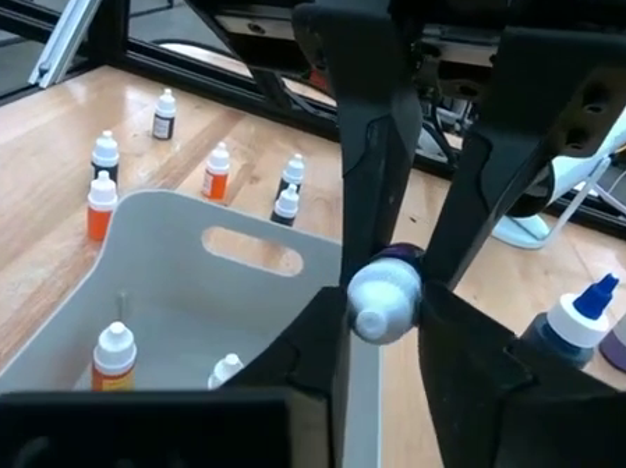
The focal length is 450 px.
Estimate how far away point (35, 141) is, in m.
0.375
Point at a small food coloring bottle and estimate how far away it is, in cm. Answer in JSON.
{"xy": [102, 195], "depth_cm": 29.1}
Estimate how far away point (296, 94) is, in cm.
56.5
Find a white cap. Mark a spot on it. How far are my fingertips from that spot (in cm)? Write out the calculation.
Where the fingertips would meet: at (382, 297), depth ≈ 10.9 cm
White cap: at (115, 350), depth ≈ 20.2 cm
Forward = object depth - fingertip depth = 20.2 - 10.9 = 9.3 cm
Right of the fingertips ≈ -11.1 cm
Down from the fingertips ≈ 4.0 cm
Distance = √(forward² + right² + down²) = √(9.3² + (-11.1)² + 4.0²) = 15.0 cm
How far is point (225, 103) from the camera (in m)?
0.554
